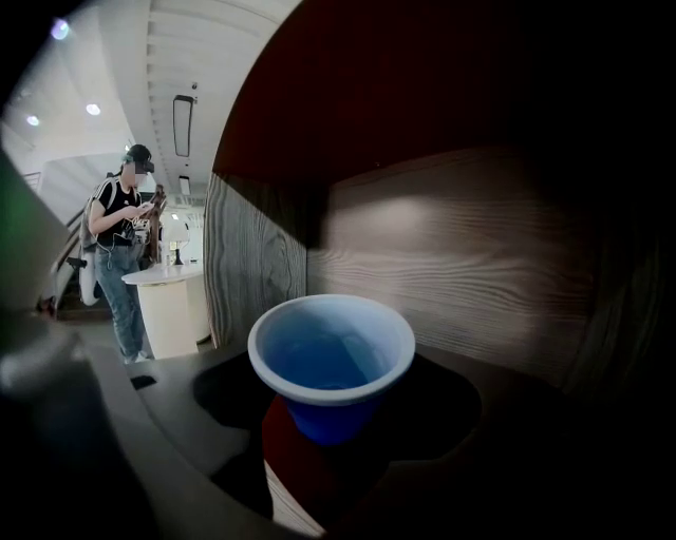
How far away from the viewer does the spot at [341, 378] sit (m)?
Roughly 0.100 m

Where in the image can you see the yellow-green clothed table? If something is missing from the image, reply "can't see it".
can't see it

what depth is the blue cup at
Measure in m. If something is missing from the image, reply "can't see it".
Roughly 0.100 m

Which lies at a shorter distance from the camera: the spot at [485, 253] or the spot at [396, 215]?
The spot at [485, 253]

